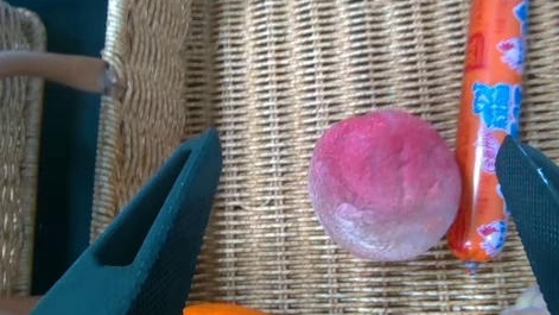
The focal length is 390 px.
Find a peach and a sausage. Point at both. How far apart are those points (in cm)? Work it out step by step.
Peach: pixel (386, 186), depth ≈ 16.0 cm
Sausage: pixel (493, 104), depth ≈ 18.9 cm
Offset across the image ≈ 6.9 cm
Depth offset = 18.9 - 16.0 = 2.9 cm
Straight-line distance = √(offset across the image² + depth offset²) = √(6.9² + 2.9²) = 7.5 cm
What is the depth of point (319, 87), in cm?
23.5
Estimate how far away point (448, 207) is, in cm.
16.5
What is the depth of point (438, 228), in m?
0.167
